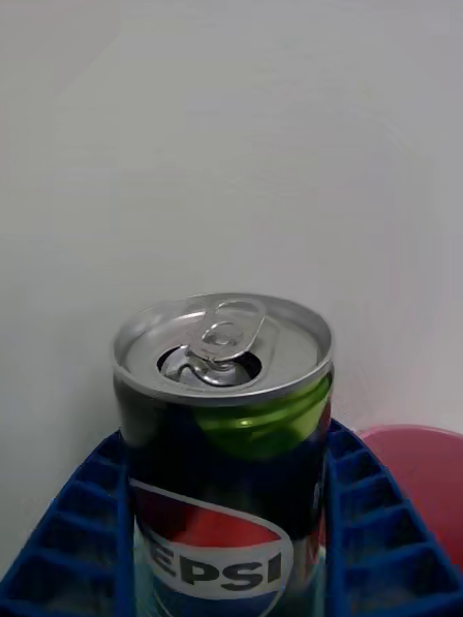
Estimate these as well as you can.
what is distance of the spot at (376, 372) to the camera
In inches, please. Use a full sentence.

Measured from the camera, the spot at (376, 372) is 11.3 in away.

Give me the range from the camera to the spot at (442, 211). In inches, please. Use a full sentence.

In camera coordinates, the spot at (442, 211) has a depth of 10.3 in.

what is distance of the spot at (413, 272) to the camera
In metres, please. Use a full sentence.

From the lens, the spot at (413, 272) is about 0.270 m away.

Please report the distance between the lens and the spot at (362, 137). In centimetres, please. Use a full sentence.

Measured from the camera, the spot at (362, 137) is 23.2 cm away.

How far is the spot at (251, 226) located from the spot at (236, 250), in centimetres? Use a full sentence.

The 3D distance between the spot at (251, 226) and the spot at (236, 250) comes to 1.6 cm.

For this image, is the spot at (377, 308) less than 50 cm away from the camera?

Yes

